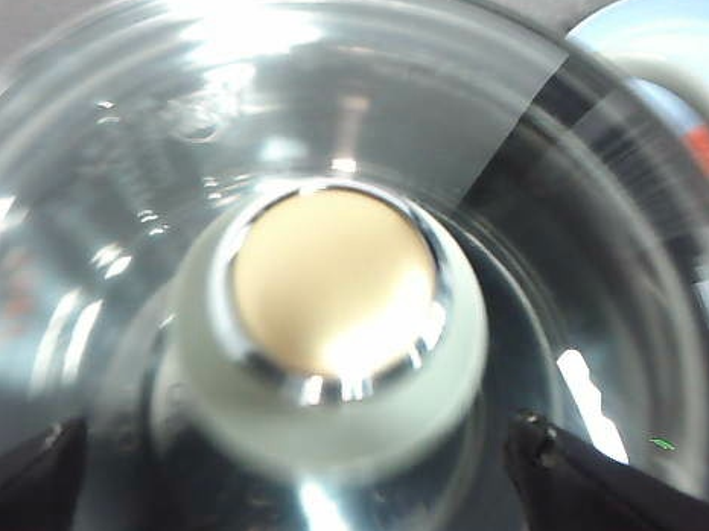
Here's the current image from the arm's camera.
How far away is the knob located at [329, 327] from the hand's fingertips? 2.3cm
